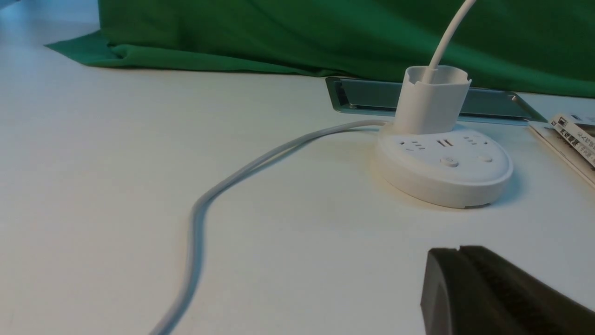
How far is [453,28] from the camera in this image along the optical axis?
1.182 feet

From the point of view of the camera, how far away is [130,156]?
16.17 inches

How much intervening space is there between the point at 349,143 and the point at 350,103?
9.7cm

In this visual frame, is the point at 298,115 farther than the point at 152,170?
Yes

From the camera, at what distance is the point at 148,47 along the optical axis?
1.924 feet

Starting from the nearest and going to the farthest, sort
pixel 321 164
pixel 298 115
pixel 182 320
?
pixel 182 320
pixel 321 164
pixel 298 115

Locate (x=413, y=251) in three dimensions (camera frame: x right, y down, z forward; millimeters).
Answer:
(93, 63, 339)

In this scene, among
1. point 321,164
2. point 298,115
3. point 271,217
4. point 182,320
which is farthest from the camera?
point 298,115

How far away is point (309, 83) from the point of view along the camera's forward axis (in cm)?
61.1

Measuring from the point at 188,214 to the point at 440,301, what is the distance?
278 mm

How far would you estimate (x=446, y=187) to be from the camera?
37.6 centimetres

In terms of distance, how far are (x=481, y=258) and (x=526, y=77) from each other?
1.990ft

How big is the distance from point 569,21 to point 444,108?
0.308m

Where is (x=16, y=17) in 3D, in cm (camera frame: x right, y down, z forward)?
(-48.1, -26.5, 71.6)

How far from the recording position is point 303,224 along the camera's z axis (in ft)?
1.154

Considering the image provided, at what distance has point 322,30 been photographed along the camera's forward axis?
57.2 cm

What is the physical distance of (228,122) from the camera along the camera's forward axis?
488 mm

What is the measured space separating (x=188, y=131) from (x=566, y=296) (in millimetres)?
378

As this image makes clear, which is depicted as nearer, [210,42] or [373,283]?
[373,283]

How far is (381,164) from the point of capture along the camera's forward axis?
1.362 feet

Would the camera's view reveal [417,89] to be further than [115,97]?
No

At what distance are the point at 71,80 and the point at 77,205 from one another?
0.864 ft

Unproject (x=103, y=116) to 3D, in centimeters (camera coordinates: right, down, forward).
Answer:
(-21.7, -6.3, 46.9)
